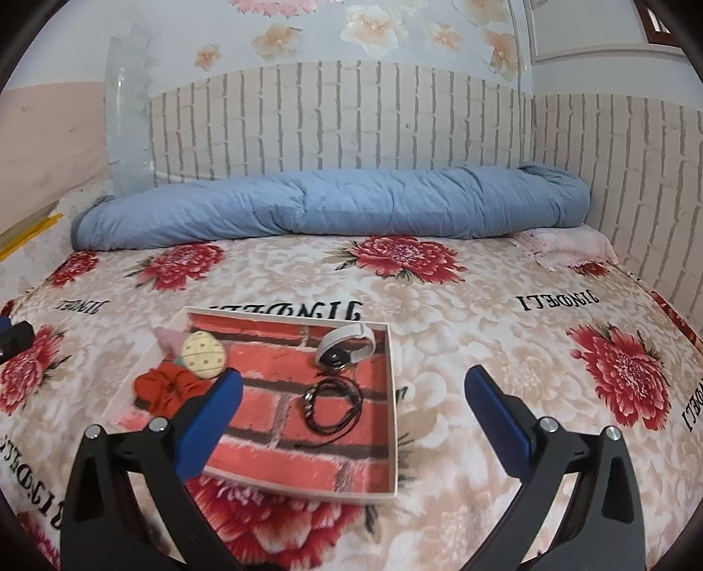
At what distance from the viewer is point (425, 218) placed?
711mm

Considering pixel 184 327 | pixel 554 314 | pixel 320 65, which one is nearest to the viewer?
pixel 184 327

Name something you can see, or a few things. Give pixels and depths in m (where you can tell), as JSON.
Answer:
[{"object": "shallow white-rimmed tray", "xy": [388, 395], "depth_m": 0.288}, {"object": "orange fabric scrunchie", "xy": [169, 387], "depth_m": 0.246}, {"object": "white band", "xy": [352, 341]}, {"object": "coiled black cord necklace", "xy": [334, 404]}]

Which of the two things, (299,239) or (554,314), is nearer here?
(554,314)

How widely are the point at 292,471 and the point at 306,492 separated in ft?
0.157

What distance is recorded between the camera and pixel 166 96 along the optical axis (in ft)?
2.541

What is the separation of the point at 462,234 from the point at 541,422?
0.747m

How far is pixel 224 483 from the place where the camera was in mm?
193

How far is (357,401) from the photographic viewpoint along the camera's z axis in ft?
0.942

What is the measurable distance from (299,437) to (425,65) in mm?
1284

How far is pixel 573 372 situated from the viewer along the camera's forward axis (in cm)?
29.6

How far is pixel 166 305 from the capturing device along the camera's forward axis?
0.444 metres

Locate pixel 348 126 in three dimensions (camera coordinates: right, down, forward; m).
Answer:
(-0.017, -0.658, 0.962)

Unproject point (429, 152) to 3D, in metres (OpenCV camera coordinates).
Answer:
(0.332, -0.585, 1.030)

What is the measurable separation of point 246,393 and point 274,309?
17.3 cm

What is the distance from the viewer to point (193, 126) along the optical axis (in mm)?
881

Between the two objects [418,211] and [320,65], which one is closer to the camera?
[418,211]

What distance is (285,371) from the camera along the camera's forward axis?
1.081 ft
